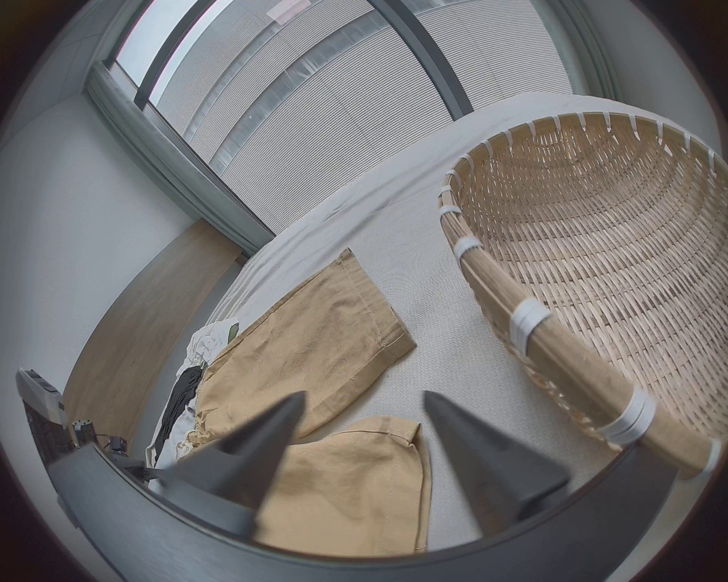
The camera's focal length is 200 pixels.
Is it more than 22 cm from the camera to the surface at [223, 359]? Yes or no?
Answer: Yes
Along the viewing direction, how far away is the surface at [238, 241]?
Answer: 121.8 cm
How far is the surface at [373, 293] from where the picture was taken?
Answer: 22.4 cm
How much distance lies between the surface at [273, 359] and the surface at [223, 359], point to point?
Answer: 22.7 cm
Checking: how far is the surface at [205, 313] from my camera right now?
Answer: 95.7 cm
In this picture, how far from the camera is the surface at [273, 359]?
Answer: 25.9 cm
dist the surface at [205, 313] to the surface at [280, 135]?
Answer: 110.1 cm
